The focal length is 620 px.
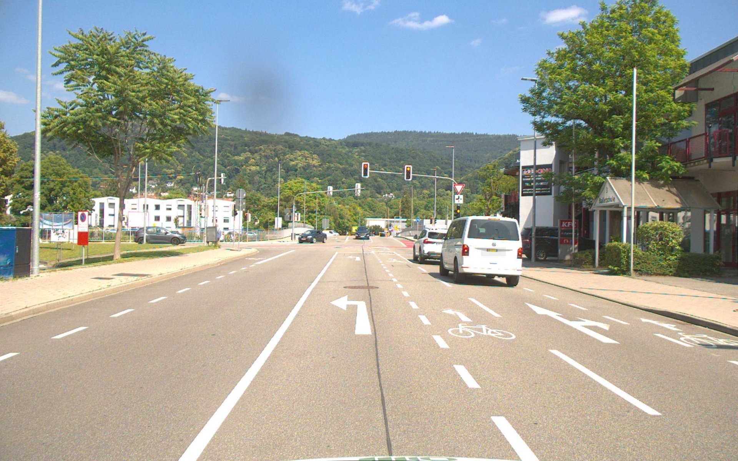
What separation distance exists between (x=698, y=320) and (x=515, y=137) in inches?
1289

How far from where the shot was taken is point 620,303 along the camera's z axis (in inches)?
567

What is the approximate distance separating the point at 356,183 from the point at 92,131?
1878 inches

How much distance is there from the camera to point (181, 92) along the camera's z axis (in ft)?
80.1

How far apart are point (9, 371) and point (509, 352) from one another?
5.71m

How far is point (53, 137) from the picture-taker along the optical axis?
914 inches

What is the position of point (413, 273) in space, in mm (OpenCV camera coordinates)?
(1316, 1512, 21062)

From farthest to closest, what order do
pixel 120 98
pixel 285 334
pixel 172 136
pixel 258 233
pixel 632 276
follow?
pixel 258 233 → pixel 172 136 → pixel 120 98 → pixel 632 276 → pixel 285 334

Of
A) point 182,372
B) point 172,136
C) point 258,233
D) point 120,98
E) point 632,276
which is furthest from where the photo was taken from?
point 258,233

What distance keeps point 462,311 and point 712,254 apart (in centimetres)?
1475

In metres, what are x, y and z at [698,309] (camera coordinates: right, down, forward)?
(6.60, 1.60, 12.66)

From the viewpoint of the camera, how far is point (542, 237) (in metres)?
33.1

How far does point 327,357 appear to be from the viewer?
733cm

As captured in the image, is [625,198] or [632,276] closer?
[632,276]

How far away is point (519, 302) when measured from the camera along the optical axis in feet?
44.1

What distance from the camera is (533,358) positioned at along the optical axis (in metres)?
7.53

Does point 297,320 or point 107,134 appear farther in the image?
point 107,134

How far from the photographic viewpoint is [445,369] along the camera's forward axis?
22.3 ft

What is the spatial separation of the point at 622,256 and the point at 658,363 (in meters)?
15.6

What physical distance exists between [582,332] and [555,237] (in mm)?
24258

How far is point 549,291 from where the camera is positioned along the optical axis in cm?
1665

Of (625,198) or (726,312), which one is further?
(625,198)

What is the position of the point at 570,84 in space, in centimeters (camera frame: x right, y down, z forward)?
(797, -554, 2532)
